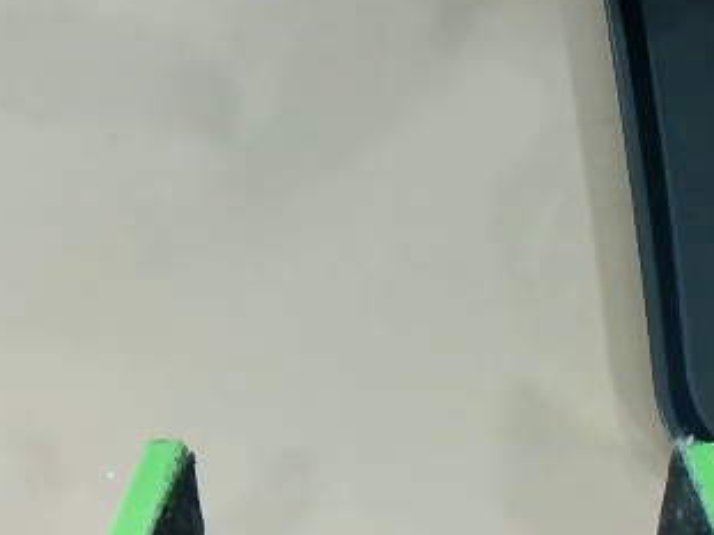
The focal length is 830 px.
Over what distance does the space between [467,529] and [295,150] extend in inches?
5.93

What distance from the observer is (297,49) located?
0.914 ft

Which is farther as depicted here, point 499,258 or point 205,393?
point 205,393

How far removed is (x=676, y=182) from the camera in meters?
0.264

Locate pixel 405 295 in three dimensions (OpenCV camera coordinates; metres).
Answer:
(0.016, 0.010, 0.285)

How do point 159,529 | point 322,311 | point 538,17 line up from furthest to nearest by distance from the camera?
point 322,311 > point 538,17 > point 159,529

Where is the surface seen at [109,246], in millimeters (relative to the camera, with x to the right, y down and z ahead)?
(-92, -7, 299)

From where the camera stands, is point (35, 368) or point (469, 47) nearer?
point (469, 47)

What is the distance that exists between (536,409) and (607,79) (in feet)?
0.386

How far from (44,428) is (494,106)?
8.39 inches

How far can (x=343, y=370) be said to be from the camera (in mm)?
292

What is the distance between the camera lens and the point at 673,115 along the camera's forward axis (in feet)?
0.855

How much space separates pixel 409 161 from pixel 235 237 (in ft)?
0.220

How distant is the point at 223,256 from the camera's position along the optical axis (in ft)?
0.960

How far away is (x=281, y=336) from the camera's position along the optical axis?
0.964 ft

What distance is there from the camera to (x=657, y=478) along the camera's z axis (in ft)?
0.926

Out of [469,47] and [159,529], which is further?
[469,47]

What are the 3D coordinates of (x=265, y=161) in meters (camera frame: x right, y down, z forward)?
(-0.032, -0.036, 0.286)

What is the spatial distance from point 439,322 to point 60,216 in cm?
14.6

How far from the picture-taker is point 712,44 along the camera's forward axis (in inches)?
10.05

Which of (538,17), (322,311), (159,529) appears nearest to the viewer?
(159,529)

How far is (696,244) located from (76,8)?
23.9cm

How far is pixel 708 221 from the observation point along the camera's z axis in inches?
10.39
